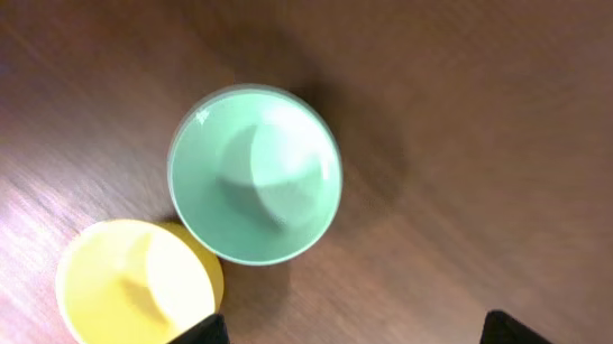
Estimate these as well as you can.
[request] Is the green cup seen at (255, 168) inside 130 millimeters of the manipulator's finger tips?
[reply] no
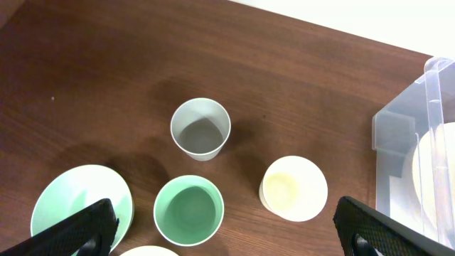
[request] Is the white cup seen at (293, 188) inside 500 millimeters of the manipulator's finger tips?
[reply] yes
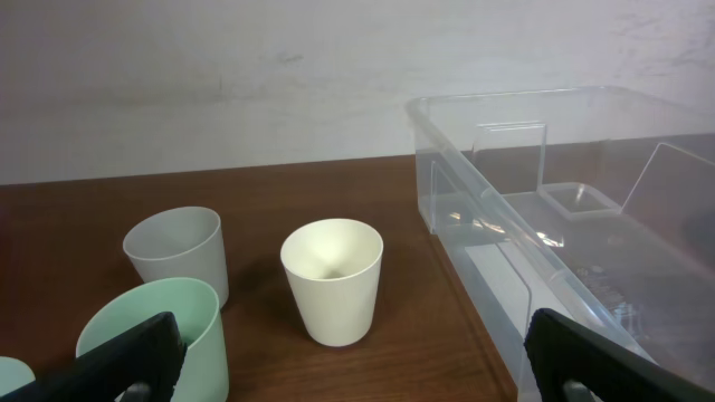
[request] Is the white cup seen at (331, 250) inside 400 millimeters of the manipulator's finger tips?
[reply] yes
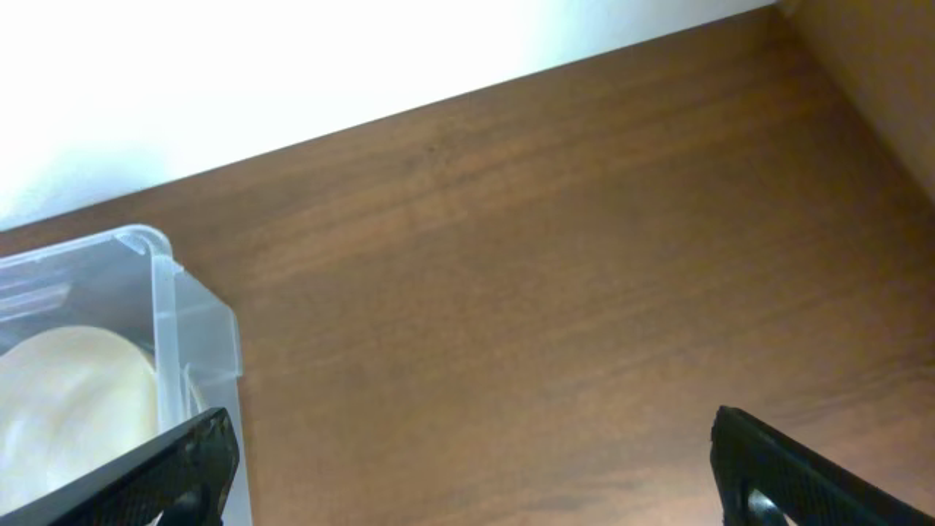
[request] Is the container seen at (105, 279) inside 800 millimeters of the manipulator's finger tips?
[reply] yes
